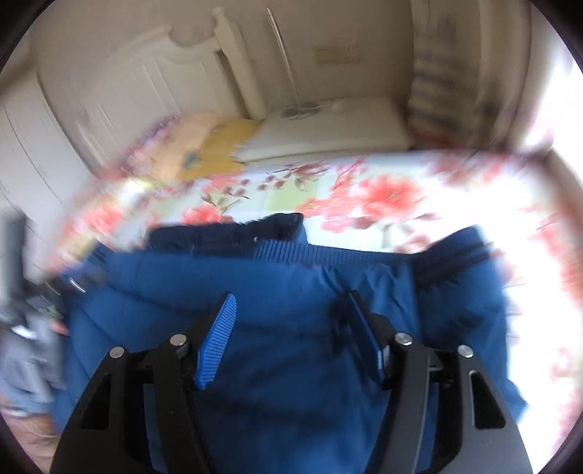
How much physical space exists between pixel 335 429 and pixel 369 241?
0.554 ft

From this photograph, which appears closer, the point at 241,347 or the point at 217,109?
the point at 241,347

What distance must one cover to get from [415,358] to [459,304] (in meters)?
0.07

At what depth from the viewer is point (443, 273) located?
0.12 meters

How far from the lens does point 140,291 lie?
17.2 cm

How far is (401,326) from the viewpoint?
0.381 ft

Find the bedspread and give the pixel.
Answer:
[383,197]

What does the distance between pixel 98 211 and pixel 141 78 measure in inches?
35.72

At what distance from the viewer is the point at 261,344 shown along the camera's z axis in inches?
5.06

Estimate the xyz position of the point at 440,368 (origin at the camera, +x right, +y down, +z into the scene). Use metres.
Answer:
(0.055, 0.047, 0.059)

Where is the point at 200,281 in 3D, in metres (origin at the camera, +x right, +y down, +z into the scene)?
(-0.069, 0.032, 0.161)

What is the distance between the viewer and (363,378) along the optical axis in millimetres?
101

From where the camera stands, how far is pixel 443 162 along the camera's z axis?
248mm

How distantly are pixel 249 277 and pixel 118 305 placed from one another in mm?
150

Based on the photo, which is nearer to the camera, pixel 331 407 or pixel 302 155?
pixel 331 407

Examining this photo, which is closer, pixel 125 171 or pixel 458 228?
pixel 458 228

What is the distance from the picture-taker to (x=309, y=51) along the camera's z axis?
0.64 metres

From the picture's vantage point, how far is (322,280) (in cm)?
14.4
